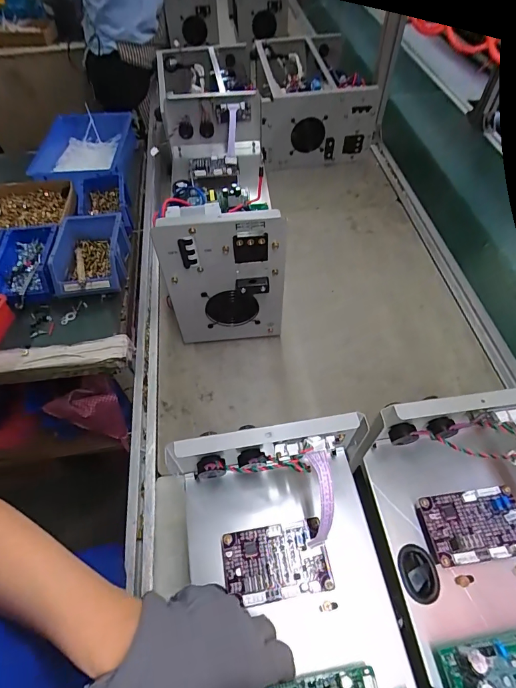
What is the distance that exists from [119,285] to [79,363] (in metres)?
0.171

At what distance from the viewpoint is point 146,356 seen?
2.335 ft

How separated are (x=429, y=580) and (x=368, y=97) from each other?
0.987m

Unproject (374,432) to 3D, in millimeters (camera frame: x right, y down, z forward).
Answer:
(112, 86, 362)

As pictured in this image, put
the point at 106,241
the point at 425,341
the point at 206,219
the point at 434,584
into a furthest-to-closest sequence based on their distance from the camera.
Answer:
the point at 106,241 > the point at 425,341 > the point at 206,219 > the point at 434,584

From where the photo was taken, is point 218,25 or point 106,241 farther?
point 218,25

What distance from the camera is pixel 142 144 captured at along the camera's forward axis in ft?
3.618

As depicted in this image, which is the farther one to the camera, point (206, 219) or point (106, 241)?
point (106, 241)

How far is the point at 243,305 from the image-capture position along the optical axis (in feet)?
2.038

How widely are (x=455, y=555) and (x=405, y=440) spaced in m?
0.107

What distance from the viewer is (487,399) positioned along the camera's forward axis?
1.109ft

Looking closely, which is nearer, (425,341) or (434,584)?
(434,584)

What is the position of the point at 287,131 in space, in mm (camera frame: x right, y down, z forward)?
(74, -528, 933)

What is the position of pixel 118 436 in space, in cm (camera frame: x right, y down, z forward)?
(-33.6, 22.4, 90.6)

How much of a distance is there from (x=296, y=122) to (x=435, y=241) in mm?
443

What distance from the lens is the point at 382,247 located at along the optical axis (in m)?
0.839

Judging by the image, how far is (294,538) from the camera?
0.351 metres

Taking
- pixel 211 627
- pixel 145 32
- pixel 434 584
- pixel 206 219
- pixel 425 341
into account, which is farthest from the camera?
pixel 145 32

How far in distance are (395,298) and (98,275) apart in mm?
603

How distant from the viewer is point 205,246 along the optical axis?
51.3cm

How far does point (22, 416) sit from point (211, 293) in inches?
29.49

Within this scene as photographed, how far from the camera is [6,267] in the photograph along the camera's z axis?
754 millimetres

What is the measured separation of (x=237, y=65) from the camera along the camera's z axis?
1.065 metres
